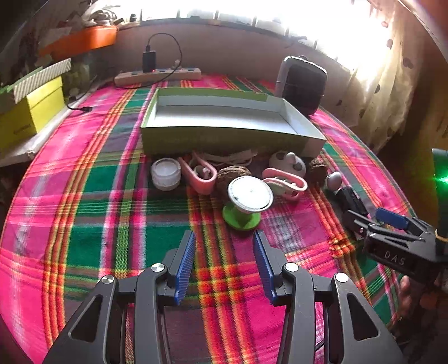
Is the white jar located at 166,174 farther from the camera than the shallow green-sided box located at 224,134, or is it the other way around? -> the shallow green-sided box
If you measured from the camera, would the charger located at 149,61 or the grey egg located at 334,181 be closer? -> the grey egg
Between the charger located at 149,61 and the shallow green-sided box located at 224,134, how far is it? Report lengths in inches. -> about 16.0 inches
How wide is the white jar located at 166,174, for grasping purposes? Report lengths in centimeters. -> about 2.7 centimeters
